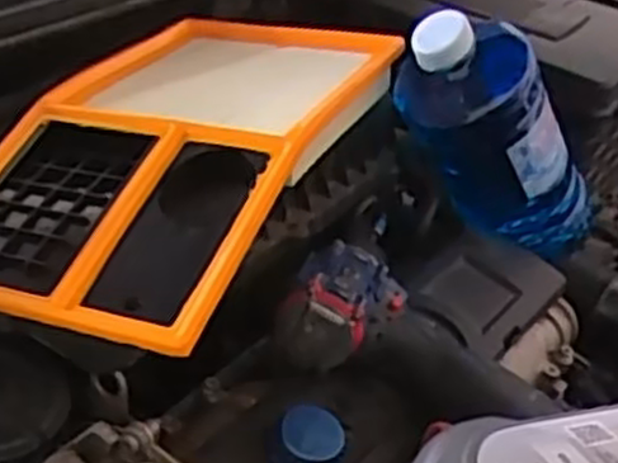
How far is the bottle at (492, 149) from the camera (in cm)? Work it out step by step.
Edge pixels: (448, 8), (546, 258)
True size ~ 20.9 cm
Apparent size = sqrt((546 - 448)**2 + (258 - 8)**2) = 269 px
Focal length ~ 920 px
Distance from the camera = focal length * true size / apparent size = 920 * 20.9 / 269 = 71.5 cm
